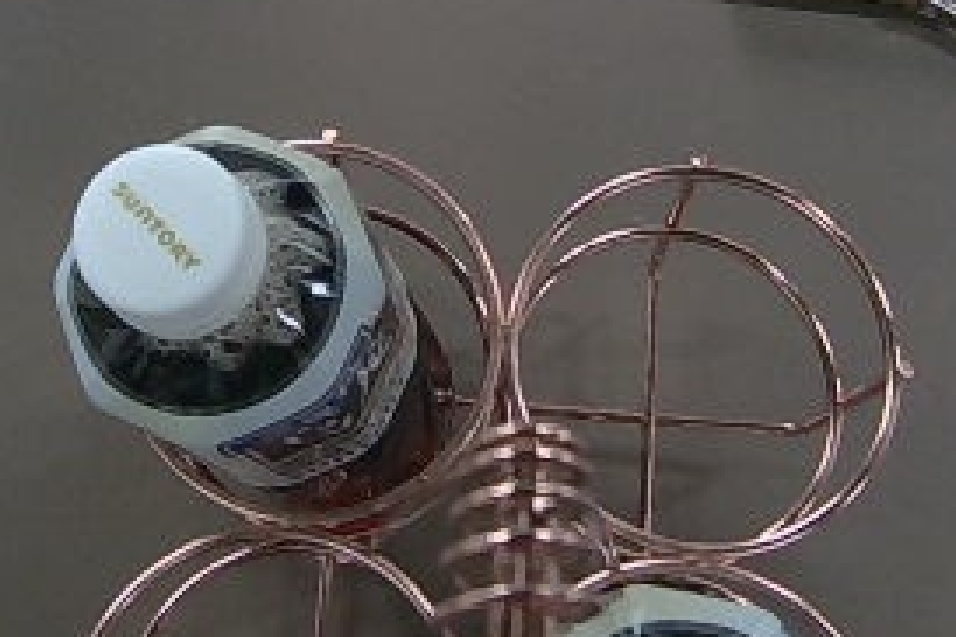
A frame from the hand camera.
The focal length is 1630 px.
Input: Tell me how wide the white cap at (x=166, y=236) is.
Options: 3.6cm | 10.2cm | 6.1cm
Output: 3.6cm
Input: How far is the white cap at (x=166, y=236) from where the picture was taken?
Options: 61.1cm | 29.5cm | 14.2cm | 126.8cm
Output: 29.5cm
